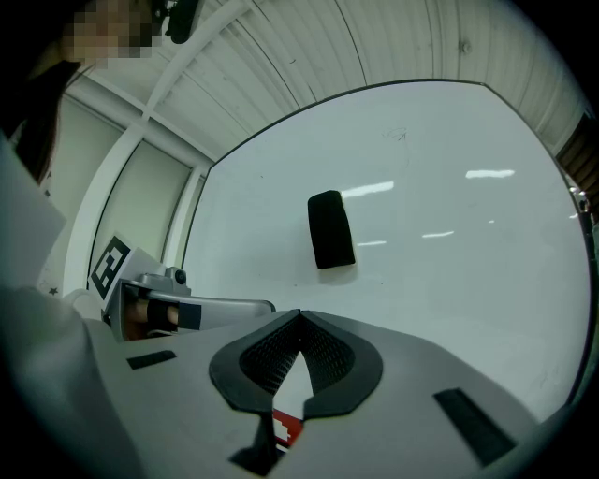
[INFO] measured depth of point (236, 279): 11.8 inches.
[INFO] real distance point (373, 318) to point (264, 151): 18.8 inches.
[INFO] sensor-to-point (174, 199) distance: 57.6 inches.
[INFO] depth reading for point (318, 323): 3.2 inches.
[INFO] point (236, 279) to point (174, 199) dist: 78.9 inches.
[INFO] measured depth of point (248, 183): 14.6 inches.
[INFO] farther target (point (373, 318), point (308, 330)): Point (373, 318).
[INFO] point (264, 151) distance from lens: 15.0 inches.
